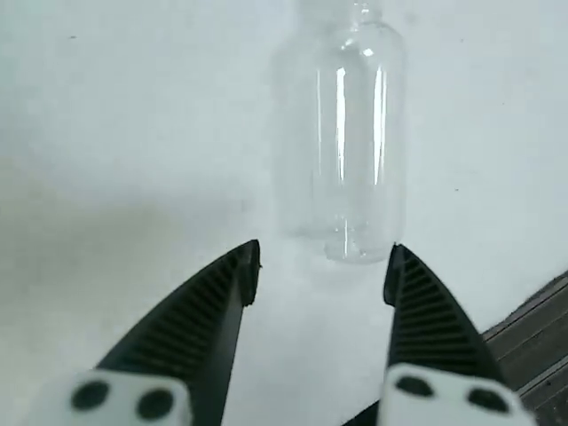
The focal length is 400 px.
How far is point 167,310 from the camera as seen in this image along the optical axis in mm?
99

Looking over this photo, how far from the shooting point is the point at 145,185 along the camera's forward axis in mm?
191

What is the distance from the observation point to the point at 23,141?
179 millimetres

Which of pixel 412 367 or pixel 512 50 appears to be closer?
pixel 412 367

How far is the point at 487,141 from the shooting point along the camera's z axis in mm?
214

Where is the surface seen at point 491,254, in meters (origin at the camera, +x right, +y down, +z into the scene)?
(0.113, 0.023, 0.228)

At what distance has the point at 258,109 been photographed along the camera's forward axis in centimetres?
19.3

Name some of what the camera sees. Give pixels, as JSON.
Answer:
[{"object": "clear bottle", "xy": [346, 133]}]

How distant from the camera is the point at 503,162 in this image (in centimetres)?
21.8

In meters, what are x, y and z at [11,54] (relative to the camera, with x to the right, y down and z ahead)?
(-0.122, -0.069, 0.172)

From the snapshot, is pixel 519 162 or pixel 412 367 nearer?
pixel 412 367

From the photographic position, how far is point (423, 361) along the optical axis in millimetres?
88

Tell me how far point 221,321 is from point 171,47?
13.6cm

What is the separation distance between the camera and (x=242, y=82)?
189 mm

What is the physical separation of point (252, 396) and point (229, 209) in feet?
0.351

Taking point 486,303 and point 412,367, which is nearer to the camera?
point 412,367

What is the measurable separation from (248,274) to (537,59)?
19.4cm

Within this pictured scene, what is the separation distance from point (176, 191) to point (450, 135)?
0.143 metres
